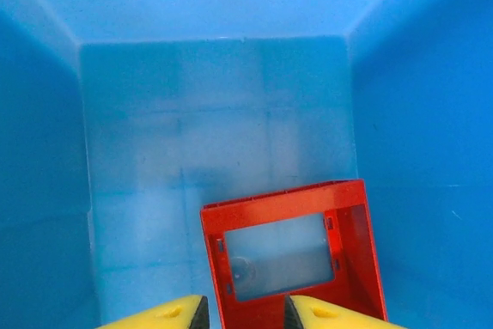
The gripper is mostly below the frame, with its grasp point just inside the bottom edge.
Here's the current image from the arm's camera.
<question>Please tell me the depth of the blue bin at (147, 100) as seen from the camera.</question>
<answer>14.8 centimetres.</answer>
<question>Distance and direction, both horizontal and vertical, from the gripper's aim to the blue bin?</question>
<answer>Left by 4.3 centimetres / up by 4.1 centimetres.</answer>
